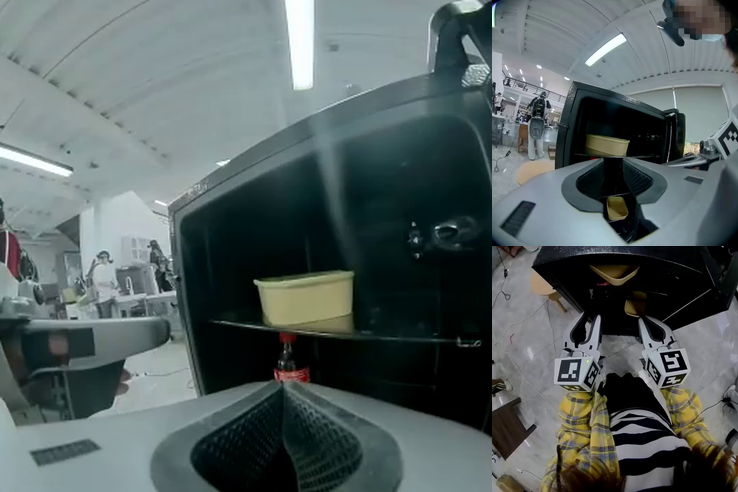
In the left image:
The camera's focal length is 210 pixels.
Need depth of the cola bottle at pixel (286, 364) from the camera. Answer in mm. approx. 278 millimetres
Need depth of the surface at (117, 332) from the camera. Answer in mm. approx. 122 millimetres
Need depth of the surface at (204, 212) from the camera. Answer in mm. approx. 258 millimetres
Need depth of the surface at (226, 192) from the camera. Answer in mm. approx. 208 millimetres
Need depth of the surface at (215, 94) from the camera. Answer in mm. approx. 2115 millimetres
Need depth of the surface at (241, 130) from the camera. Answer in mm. approx. 2766 millimetres
